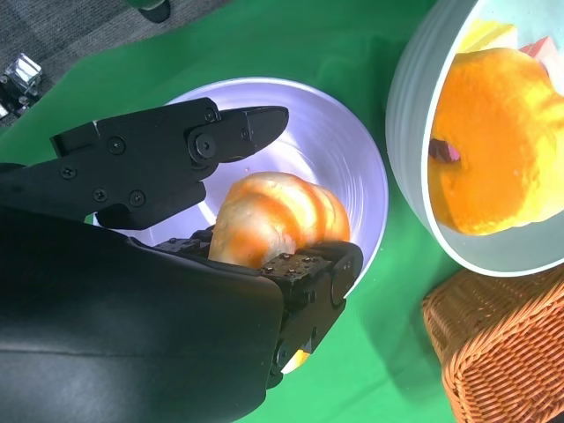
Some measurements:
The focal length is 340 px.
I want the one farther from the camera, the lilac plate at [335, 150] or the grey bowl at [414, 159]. lilac plate
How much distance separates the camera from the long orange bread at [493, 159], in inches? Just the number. 6.3
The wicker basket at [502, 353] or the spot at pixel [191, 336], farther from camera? wicker basket at [502, 353]
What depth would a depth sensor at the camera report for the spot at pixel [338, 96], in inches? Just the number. 9.1
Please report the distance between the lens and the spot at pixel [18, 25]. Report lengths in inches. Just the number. 25.5
